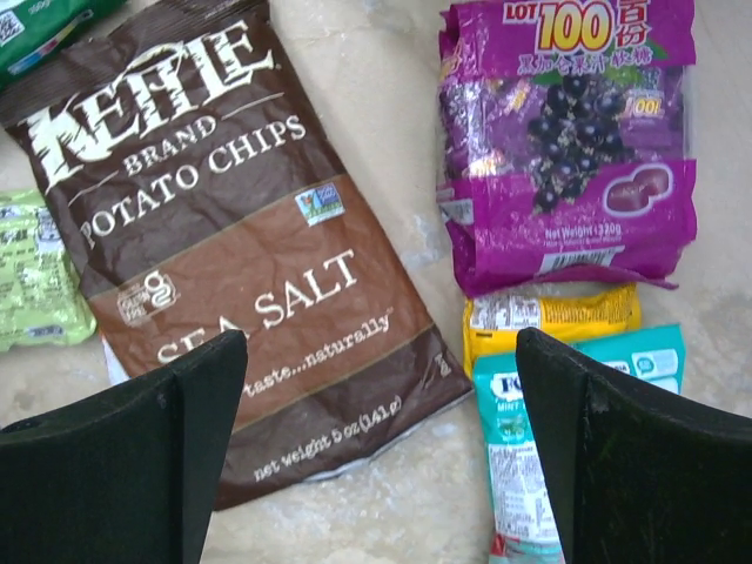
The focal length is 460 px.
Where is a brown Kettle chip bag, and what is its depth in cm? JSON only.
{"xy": [235, 247], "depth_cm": 24.8}
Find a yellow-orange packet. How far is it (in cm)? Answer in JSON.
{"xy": [552, 315], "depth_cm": 27.6}
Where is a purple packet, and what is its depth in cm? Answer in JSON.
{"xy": [564, 141], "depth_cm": 24.3}
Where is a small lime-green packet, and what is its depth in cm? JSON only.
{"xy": [41, 276], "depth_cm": 27.3}
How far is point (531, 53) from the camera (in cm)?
23.8
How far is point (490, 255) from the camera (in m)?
0.248
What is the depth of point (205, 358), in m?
0.116
